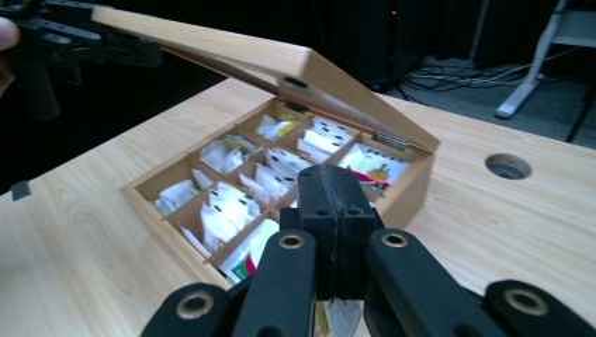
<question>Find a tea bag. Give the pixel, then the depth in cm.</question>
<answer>(345, 315), 9cm</answer>
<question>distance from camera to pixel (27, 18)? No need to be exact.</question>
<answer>Approx. 23cm</answer>
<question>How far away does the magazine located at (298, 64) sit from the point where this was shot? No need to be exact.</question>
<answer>I can't see the magazine here.</answer>
